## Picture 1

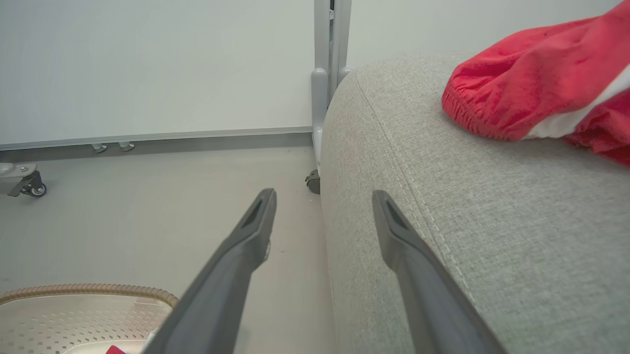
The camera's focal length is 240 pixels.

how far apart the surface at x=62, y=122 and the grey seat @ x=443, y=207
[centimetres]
90.4
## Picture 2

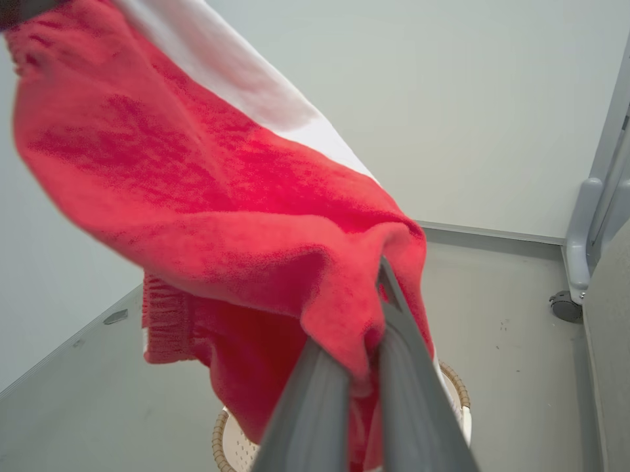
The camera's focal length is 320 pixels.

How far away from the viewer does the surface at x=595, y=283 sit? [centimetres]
46.3
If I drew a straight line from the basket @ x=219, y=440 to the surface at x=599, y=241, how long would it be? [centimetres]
81.9
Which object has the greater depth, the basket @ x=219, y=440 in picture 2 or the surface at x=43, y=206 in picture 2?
surface at x=43, y=206 in picture 2
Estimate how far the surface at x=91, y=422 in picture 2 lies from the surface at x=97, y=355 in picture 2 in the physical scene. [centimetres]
17.6
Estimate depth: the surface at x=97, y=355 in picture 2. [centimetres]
78.1
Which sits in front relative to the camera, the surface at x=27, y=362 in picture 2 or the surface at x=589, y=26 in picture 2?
surface at x=589, y=26 in picture 2
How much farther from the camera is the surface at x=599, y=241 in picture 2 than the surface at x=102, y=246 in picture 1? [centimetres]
14.3
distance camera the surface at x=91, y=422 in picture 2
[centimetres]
64.0
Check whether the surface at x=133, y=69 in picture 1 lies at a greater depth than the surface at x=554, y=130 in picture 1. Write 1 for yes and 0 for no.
1
